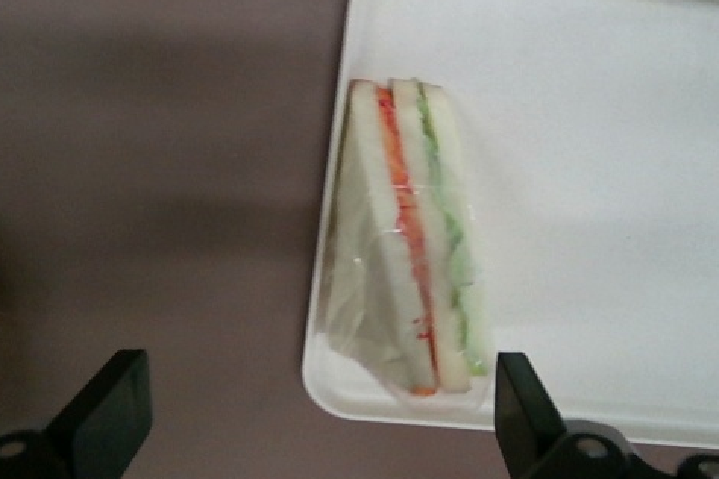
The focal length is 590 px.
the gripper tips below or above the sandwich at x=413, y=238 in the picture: Below.
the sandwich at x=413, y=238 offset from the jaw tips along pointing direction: 0.096 meters.
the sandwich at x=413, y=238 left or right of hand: Right.
